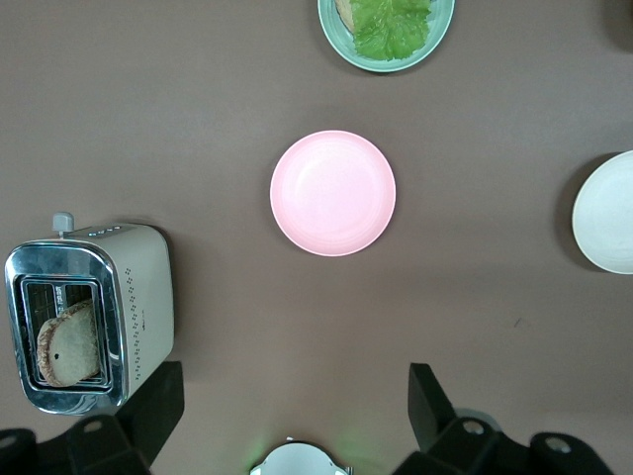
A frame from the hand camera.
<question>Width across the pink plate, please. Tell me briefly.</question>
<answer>About 19.9 cm, judging by the image.</answer>
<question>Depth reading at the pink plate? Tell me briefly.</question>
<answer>I'd say 62.5 cm.</answer>
